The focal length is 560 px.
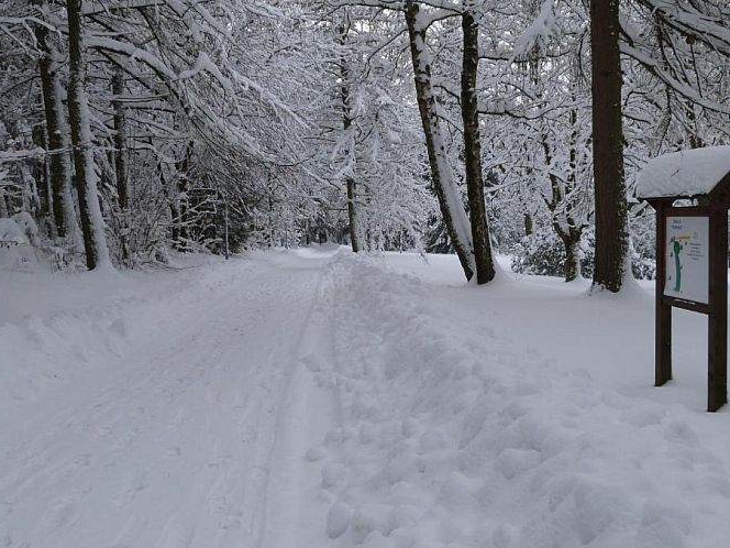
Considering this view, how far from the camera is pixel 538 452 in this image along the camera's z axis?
3.26 meters

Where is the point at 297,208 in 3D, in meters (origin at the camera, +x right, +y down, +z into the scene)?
(-1.97, -1.91, 16.42)

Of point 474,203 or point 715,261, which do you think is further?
point 474,203

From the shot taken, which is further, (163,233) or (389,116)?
(389,116)

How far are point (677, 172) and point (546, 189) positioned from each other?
49.5 ft

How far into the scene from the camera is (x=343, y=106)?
25.9 meters

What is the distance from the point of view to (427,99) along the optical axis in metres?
11.7

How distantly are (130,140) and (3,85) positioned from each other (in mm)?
4032

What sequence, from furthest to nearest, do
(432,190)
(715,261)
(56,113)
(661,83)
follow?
(432,190), (56,113), (661,83), (715,261)

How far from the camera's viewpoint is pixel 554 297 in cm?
923

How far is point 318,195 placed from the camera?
1643 cm

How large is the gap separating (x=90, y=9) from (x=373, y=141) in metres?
13.6

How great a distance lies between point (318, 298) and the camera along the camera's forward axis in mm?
13243

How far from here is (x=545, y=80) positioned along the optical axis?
14.4m

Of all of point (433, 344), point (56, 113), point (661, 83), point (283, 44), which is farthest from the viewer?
point (283, 44)

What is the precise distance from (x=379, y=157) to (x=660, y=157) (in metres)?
21.0

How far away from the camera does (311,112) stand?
24.6 m

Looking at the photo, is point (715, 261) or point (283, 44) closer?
point (715, 261)

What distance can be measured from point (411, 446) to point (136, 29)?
12609mm

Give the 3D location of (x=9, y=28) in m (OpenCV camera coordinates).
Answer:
(-7.25, -5.01, 11.54)

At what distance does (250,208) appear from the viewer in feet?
46.2

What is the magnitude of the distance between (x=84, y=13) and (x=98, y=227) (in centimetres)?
449

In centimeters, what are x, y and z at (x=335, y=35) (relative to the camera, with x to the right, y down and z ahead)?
(-81, -667, 1571)
